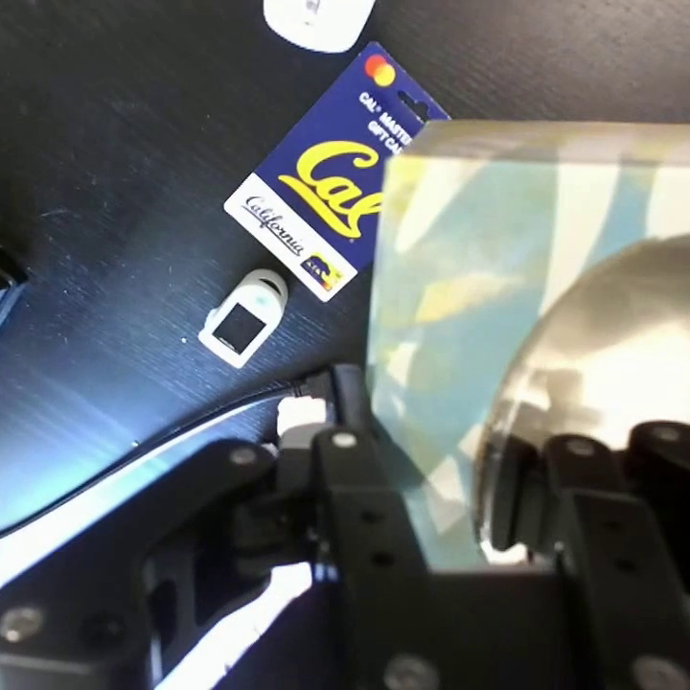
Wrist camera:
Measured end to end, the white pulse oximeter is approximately 2.6 in.
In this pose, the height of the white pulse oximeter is 1.5 in.
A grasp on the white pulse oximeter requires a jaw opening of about 1.4 in.
